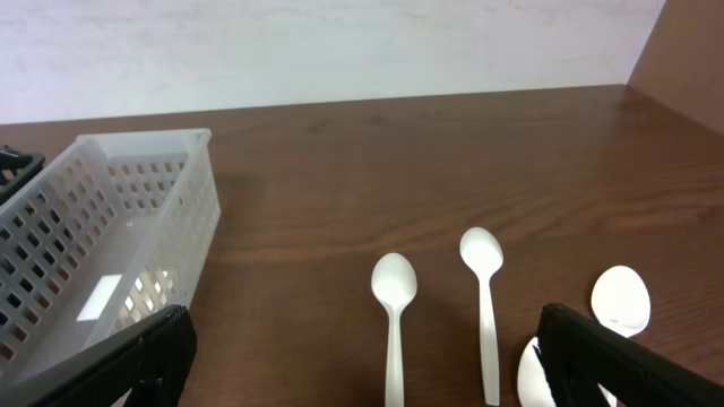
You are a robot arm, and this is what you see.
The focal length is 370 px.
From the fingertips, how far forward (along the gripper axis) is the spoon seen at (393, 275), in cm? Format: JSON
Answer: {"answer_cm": 18.4}
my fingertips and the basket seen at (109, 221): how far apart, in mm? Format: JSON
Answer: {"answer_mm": 355}
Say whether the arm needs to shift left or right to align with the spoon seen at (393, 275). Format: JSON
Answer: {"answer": "right"}
